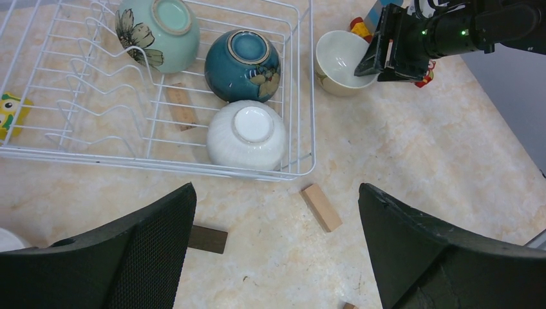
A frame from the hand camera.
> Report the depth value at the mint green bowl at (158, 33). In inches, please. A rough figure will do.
14 inches
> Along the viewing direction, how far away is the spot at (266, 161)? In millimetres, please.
370 millimetres
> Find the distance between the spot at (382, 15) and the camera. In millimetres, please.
435 millimetres
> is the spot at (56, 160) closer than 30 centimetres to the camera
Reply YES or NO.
NO
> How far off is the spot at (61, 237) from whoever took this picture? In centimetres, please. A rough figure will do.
35 centimetres
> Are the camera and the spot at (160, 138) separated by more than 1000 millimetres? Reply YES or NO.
NO
